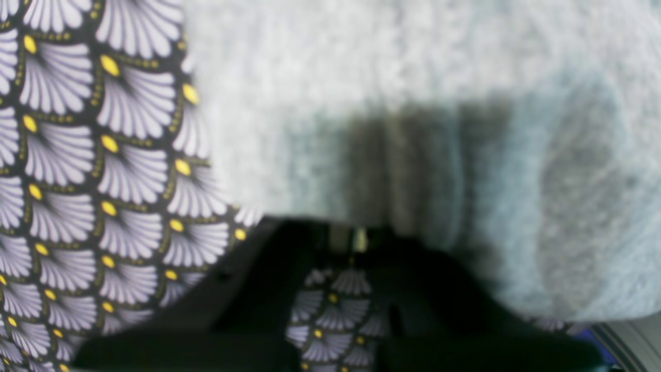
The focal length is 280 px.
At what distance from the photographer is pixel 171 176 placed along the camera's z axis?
100 millimetres

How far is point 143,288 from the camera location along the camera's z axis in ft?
0.401

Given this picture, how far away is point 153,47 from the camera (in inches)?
3.22

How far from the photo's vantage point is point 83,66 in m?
0.082

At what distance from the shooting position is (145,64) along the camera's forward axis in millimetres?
84

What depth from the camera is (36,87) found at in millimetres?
83

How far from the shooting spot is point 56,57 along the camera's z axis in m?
0.080

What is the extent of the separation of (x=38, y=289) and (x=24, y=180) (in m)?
0.054

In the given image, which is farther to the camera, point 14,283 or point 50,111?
point 14,283

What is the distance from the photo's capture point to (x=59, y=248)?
10.9 centimetres

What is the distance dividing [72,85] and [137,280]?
8.0 centimetres

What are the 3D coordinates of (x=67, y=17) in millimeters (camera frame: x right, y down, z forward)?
(-74, -47, 75)

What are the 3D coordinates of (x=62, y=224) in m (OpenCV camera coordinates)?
(-0.104, 0.013, 0.105)

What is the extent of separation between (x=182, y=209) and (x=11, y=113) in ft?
0.188

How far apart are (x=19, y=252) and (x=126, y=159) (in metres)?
0.064

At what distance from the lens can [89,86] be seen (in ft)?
0.278

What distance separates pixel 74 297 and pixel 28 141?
72mm

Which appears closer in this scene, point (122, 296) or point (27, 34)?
point (27, 34)

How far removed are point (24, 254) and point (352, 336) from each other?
0.482ft

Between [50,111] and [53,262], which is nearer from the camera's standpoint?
[50,111]

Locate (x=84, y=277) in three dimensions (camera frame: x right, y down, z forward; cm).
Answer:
(-10.6, 3.7, 11.7)
